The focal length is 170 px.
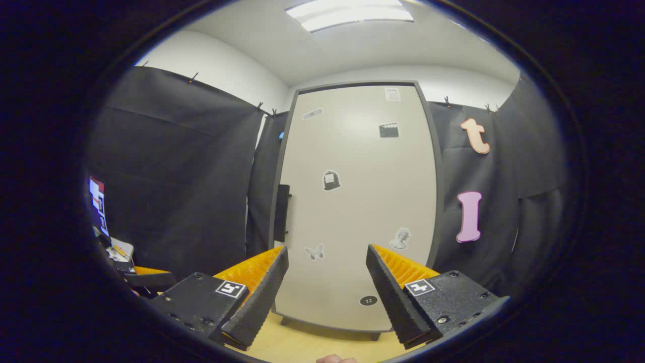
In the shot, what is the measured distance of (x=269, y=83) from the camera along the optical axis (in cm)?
180.4

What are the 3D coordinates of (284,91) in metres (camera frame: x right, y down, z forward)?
(-0.604, -1.626, 2.042)

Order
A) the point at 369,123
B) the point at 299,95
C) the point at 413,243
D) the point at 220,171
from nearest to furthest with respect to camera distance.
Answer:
the point at 413,243, the point at 369,123, the point at 299,95, the point at 220,171

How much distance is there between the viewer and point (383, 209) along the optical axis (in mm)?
300

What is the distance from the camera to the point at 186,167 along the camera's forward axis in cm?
78.5

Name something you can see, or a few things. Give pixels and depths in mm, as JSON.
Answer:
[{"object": "door", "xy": [357, 201], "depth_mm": 325}, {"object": "handle", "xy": [281, 212], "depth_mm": 359}]

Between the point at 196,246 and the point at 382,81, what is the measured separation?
1.289m

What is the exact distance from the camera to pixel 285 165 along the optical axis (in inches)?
16.47

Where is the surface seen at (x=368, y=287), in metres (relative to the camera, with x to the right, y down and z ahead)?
(0.097, 0.254, 0.281)

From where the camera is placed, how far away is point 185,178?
0.768 metres

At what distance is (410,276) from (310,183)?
0.317m

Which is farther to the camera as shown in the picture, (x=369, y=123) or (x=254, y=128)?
(x=254, y=128)

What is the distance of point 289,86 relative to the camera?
206.5cm

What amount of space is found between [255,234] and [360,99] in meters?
1.119

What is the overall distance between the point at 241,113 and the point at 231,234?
1.067 metres

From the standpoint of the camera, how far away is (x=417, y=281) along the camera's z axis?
0.220 ft

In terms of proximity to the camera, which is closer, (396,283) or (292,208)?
(396,283)

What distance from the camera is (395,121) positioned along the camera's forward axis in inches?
12.67
